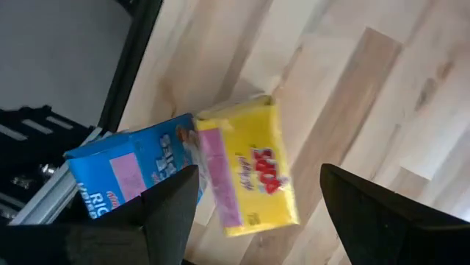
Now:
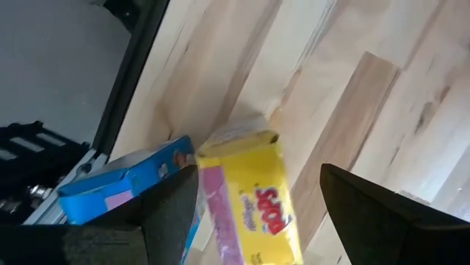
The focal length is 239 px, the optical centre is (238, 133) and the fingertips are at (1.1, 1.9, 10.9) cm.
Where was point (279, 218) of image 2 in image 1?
[275, 178]
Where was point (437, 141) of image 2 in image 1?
[438, 119]
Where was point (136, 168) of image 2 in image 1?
[140, 135]
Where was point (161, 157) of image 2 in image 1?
[164, 129]
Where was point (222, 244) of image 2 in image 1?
[220, 204]
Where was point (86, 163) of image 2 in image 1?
[93, 139]
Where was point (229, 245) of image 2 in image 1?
[227, 205]
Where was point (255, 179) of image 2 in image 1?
[252, 140]
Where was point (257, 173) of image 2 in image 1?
[253, 134]
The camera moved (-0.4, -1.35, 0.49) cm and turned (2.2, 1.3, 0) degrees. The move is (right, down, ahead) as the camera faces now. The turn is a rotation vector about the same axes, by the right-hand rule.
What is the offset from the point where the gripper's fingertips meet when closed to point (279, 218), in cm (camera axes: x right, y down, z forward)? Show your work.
Match in image 1: (275, 178)
Lens distortion: small
Corrected for the turn = (275, 178) rotated by (-2.2, -1.3, 0) degrees = (270, 187)
Shift in y = 187 - 218 = -31 px
Pixels from centre = 187 - 133 = 54 px
Depth = (focal length * move down - pixels from centre * move ahead) / shift = (239 * (-1.35) - 54 * 0.49) / (-31) = (-322.65 - 26.46) / (-31) = -349.11 / (-31) = 11.3 cm
Right of the camera = (x - centre x) * depth / focal length = (279 - 238) * 11.3 / 239 = 1.9 cm
Down from the camera = (y - centre y) * depth / focal length = (218 - 133) * 11.3 / 239 = 4.0 cm
Offset = (right, down, depth) - fingertips = (1.9, 4.0, 11.3) - (1.1, 1.9, 10.9) = (0.8, 2.1, 0.4) cm
Would closing now pinch that exact spot? no
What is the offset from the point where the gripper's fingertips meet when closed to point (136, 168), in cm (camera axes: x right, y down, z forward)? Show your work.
Match in image 1: (140, 135)
Lens distortion: small
Corrected for the turn = (140, 135) rotated by (-2.2, -1.3, 0) degrees = (133, 144)
Shift in y = 144 - 168 = -24 px
Pixels from centre = 144 - 133 = 11 px
Depth = (focal length * move down - pixels from centre * move ahead) / shift = (239 * (-1.35) - 11 * 0.49) / (-24) = (-322.65 - 5.39) / (-24) = -328.04 / (-24) = 13.7 cm
Right of the camera = (x - centre x) * depth / focal length = (136 - 238) * 13.7 / 239 = -5.8 cm
Down from the camera = (y - centre y) * depth / focal length = (168 - 133) * 13.7 / 239 = 2.0 cm
Offset = (right, down, depth) - fingertips = (-5.8, 2.0, 13.7) - (1.1, 1.9, 10.9) = (-6.9, 0.1, 2.8) cm
Would closing now pinch that exact spot? no
